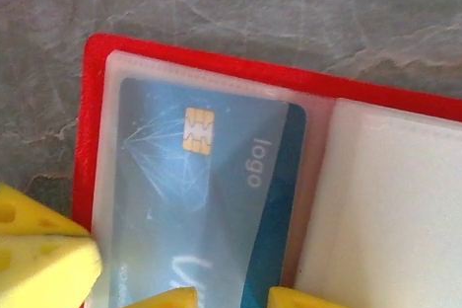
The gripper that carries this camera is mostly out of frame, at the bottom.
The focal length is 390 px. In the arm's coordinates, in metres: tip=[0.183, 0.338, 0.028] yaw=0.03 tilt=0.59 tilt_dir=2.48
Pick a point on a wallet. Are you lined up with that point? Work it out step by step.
Wallet: pixel (98, 55)
Spot straight below the gripper: (244, 298)
Error right in the picture ≈ -0.049 m
Error up in the picture ≈ 0.065 m
Picture right, in the arm's axes = (cos(yaw), sin(yaw)) = (cos(0.03), sin(0.03)) = (1.000, 0.030)
Picture up, in the arm's axes = (-sin(yaw), cos(yaw)) = (-0.030, 1.000)
Move = error right · picture right + error up · picture up = -0.049 · (1.000, 0.030) + 0.065 · (-0.030, 1.000) = (-0.051, 0.064) m
New position = tip + move = (0.183, 0.338) + (-0.051, 0.064) = (0.132, 0.402) m
Length of the move = √((-0.051)² + 0.064²) = 0.082 m
Lined up (within 0.02 m)? 0.082 ≥ 0.02, so no
